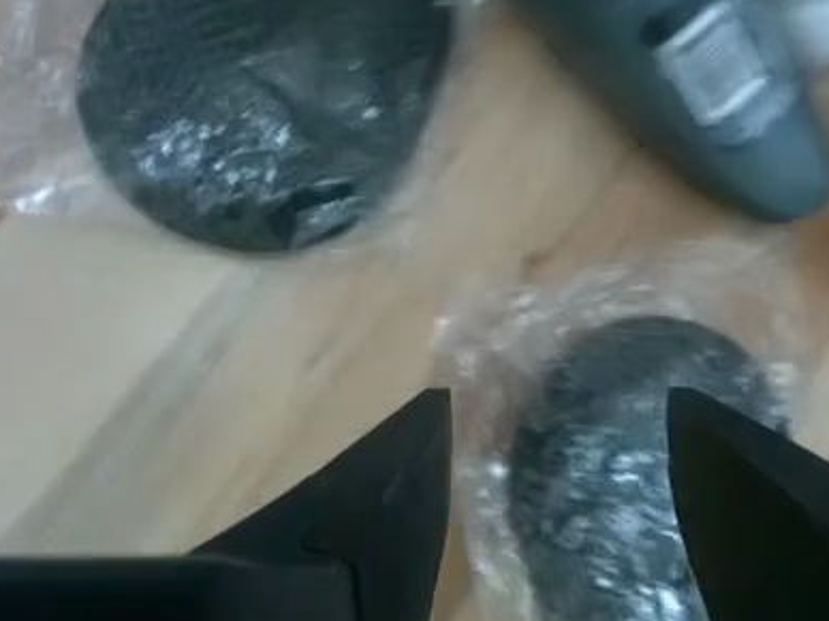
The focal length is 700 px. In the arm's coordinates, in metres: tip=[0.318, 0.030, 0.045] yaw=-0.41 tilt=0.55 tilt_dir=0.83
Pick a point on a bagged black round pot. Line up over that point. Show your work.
Bagged black round pot: pixel (614, 468)
Spot straight below the gripper: (504, 419)
Error right in the image ≈ 0.024 m
Error up in the image ≈ -0.011 m
Image right, in the arm's axes = (cos(yaw), sin(yaw)) = (cos(-0.41), sin(-0.41)) = (0.917, -0.399)
Image up, in the arm's axes = (-sin(yaw), cos(yaw)) = (0.399, 0.917)
Move = error right · image right + error up · image up = 0.024 · (0.917, -0.399) + (-0.011) · (0.399, 0.917) = (0.018, -0.020) m
Target = tip + move = (0.318, 0.030) + (0.018, -0.020) = (0.336, 0.010) m
Length of the move = √(0.018² + (-0.020)²) = 0.027 m
Already lined up (within 0.02 m)? 0.027 ≥ 0.02, so no
